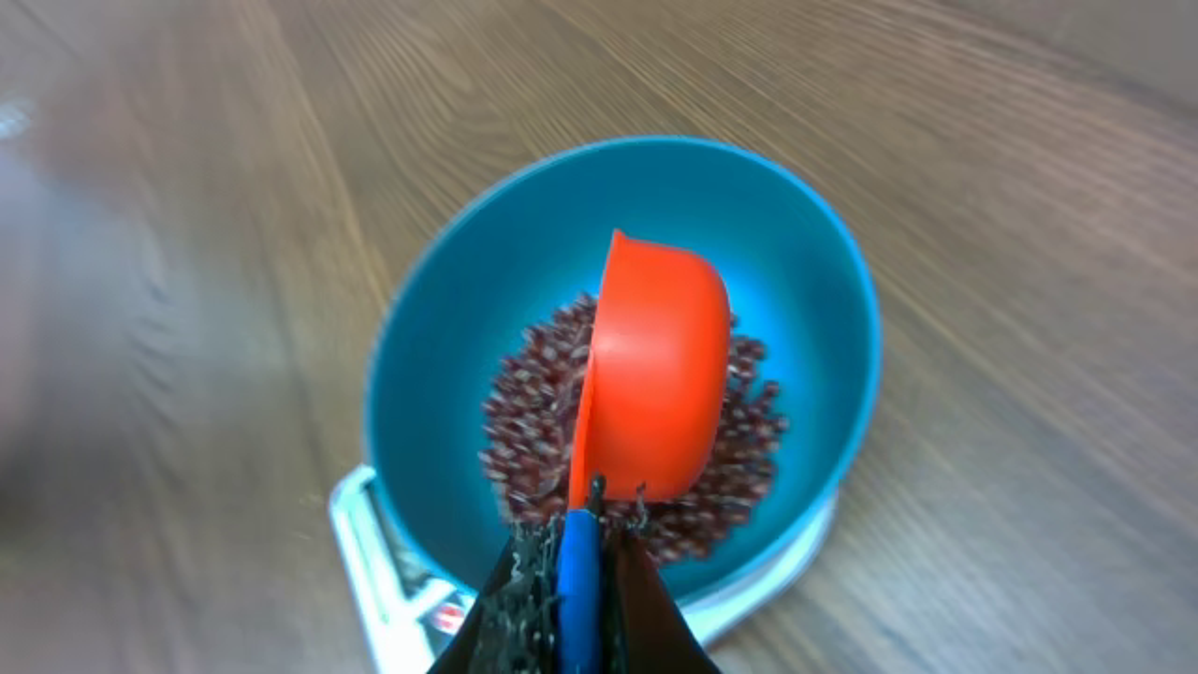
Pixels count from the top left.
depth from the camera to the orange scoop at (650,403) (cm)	12.1
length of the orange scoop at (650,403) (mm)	55
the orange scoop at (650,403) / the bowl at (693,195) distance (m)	0.135
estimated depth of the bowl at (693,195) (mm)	235
